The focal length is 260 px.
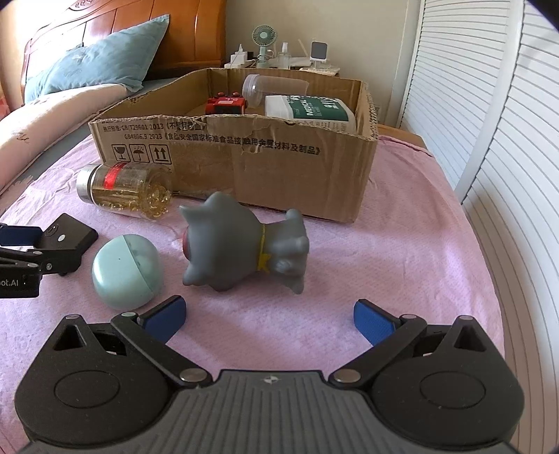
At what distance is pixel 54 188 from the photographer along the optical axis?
0.803 ft

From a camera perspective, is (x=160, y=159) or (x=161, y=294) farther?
(x=160, y=159)

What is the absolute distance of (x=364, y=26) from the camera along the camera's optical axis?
0.812 meters

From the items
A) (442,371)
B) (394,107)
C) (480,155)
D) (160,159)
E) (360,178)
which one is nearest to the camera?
(442,371)

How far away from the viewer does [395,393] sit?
0.047 meters

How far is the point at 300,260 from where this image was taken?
0.137 m

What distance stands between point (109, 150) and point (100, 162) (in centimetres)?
10.5

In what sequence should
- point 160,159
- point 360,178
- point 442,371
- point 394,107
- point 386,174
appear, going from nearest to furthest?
point 442,371, point 360,178, point 160,159, point 386,174, point 394,107

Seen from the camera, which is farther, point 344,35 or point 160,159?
point 344,35

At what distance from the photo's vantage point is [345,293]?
0.161 meters

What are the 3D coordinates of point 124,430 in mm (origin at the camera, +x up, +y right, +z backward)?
(-37, -29, -34)

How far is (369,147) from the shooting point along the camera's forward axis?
0.485ft

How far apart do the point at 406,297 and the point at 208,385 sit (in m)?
0.149

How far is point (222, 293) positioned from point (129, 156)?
153mm

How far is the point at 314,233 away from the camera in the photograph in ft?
0.644

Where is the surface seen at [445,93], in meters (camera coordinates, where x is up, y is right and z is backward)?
(0.464, 0.551, -0.587)

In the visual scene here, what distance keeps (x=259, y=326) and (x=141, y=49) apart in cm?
114.8

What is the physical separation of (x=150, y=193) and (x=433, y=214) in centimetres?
25.3

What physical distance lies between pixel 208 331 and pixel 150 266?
54mm

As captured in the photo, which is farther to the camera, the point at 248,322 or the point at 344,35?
the point at 344,35

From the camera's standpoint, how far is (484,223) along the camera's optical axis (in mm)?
385

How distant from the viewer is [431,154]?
0.315 m

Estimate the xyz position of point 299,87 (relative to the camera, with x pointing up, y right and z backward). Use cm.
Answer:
(20.7, 3.8, -30.7)
